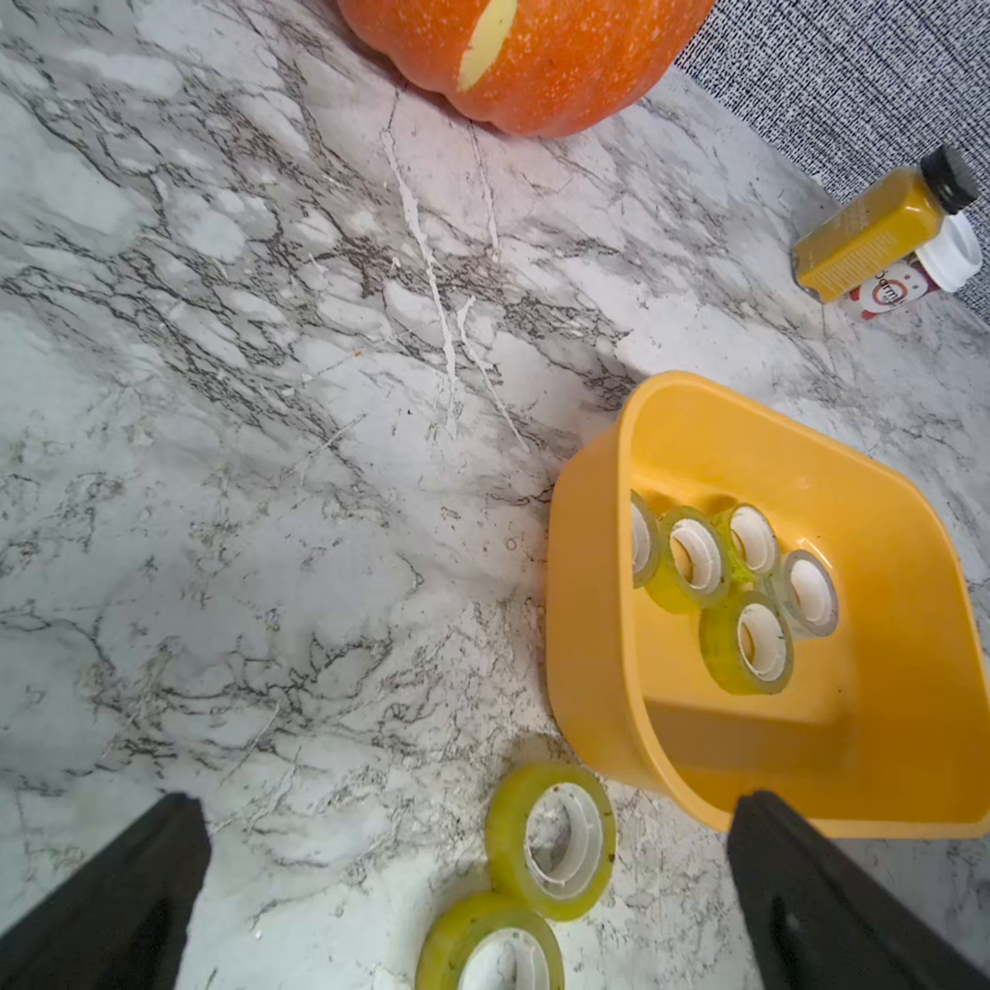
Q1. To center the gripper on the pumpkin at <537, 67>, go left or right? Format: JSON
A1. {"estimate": "right"}

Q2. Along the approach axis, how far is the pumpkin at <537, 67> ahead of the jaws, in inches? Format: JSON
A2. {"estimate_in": 9}

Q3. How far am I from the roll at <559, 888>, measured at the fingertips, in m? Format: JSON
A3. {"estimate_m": 0.13}

